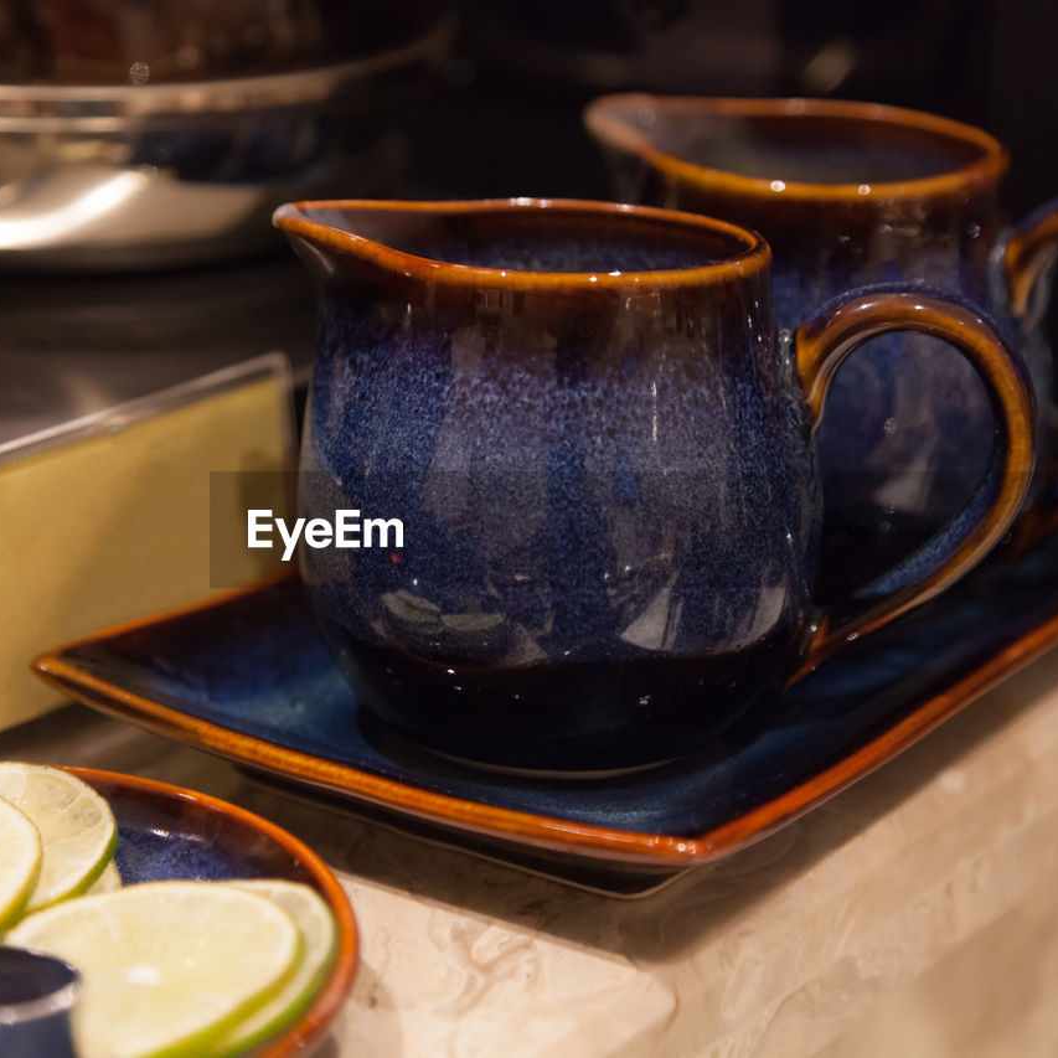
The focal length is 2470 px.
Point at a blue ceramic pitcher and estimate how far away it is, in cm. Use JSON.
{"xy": [594, 474], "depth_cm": 37.9}
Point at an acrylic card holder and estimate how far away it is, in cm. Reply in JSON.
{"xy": [78, 533], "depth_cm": 44.3}
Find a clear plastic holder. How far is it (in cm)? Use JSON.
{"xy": [39, 448], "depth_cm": 43.8}
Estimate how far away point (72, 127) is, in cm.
47.3
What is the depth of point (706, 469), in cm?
38.4
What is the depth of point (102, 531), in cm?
44.7
